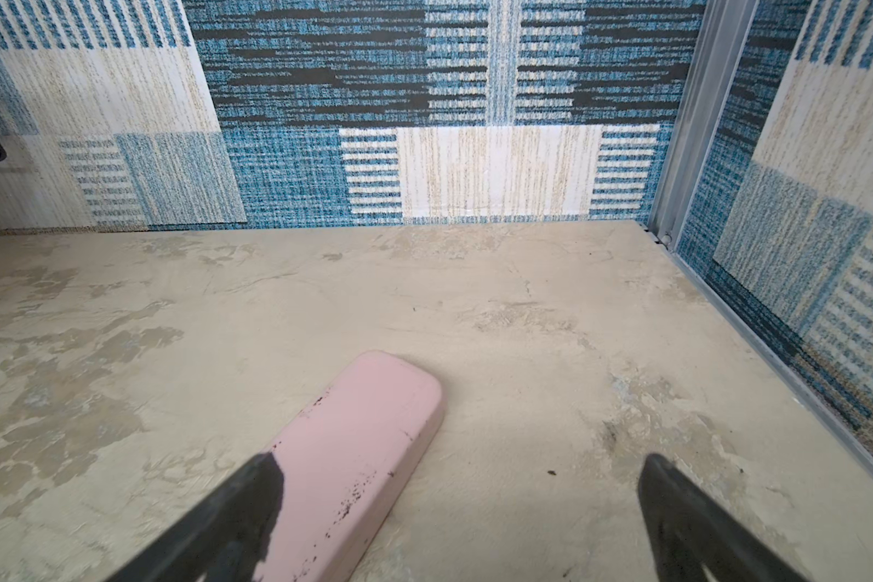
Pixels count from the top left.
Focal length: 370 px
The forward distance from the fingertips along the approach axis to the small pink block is 7.6 centimetres.
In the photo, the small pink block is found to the left of the gripper.
